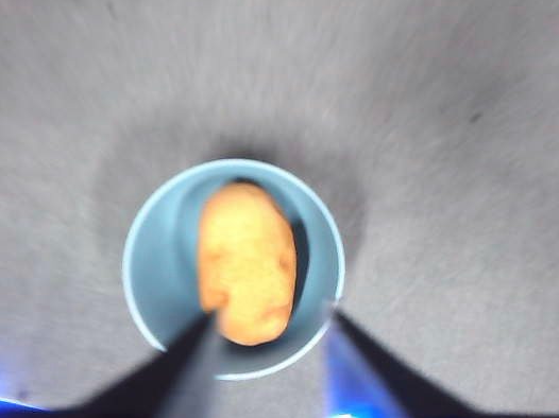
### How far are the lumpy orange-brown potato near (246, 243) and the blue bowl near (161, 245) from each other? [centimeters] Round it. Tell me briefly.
6 centimeters or so.

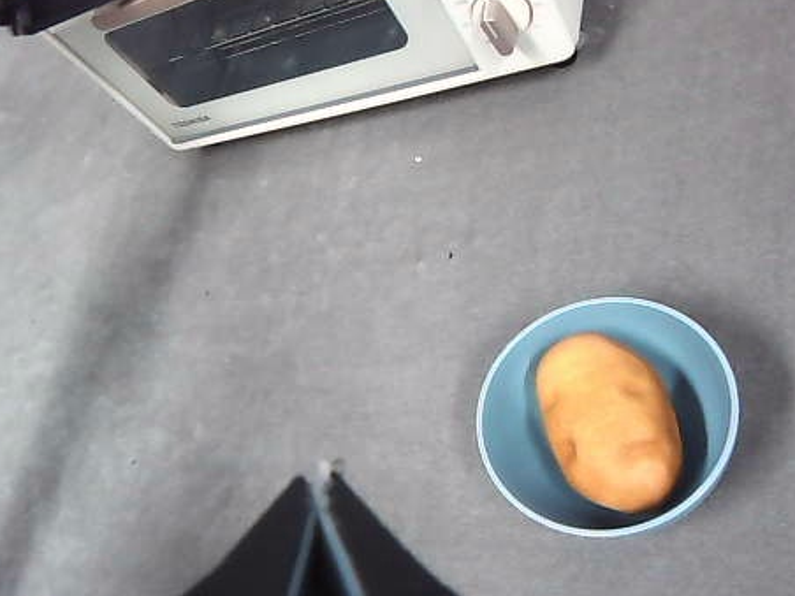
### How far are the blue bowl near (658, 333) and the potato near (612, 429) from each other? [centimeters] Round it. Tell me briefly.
6 centimeters or so.

